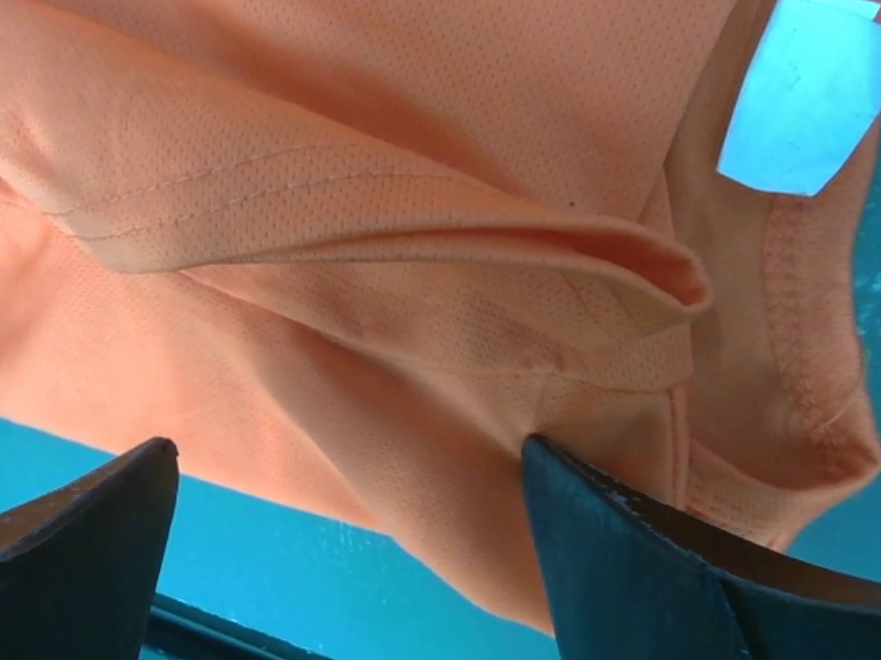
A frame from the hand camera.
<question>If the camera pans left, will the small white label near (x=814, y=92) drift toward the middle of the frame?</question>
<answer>No</answer>
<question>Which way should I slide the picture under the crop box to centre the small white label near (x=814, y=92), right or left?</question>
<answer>Left</answer>
